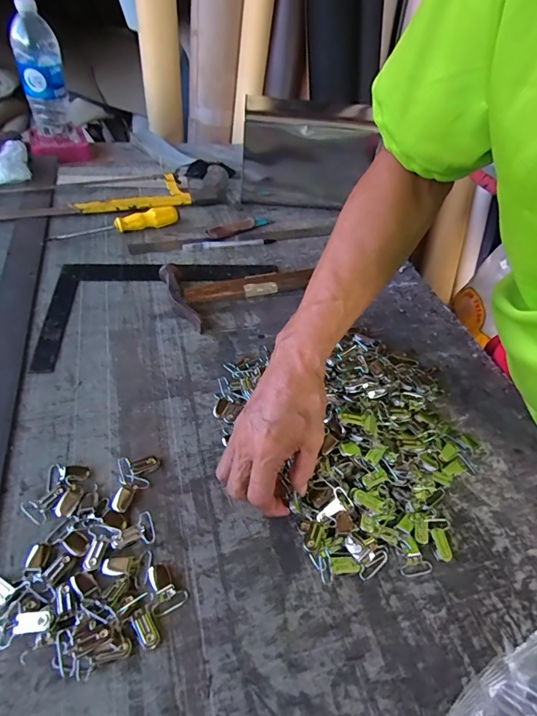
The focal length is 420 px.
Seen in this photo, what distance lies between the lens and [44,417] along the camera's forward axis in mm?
419

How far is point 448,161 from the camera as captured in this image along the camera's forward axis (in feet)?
1.087

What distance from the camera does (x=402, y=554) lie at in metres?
0.354

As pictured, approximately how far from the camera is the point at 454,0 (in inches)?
10.83

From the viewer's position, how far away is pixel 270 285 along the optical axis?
586 mm

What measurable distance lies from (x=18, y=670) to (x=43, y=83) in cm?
93.3

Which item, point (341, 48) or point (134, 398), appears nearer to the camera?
point (134, 398)

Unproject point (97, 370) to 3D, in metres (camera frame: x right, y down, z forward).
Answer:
(-0.195, 0.014, 0.472)

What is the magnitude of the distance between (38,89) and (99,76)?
1017 mm

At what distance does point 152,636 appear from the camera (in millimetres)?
295

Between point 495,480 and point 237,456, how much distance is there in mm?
267

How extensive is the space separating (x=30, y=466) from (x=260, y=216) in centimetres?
55.7

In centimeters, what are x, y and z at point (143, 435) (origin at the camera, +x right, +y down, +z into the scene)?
(-12.6, 7.8, 41.7)

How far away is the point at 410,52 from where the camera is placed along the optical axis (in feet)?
1.039

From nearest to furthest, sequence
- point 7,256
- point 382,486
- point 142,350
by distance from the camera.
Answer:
point 382,486, point 142,350, point 7,256

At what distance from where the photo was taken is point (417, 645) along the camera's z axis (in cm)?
31.3

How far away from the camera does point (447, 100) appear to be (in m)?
0.302

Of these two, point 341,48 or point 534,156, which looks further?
point 341,48

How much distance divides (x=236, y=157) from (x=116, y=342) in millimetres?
695

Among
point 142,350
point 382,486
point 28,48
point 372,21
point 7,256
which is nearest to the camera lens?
point 382,486

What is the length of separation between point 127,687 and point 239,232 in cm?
61.5

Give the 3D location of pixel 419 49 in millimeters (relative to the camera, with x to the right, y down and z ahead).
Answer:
(112, -229, 308)

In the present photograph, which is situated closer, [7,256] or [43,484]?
[43,484]
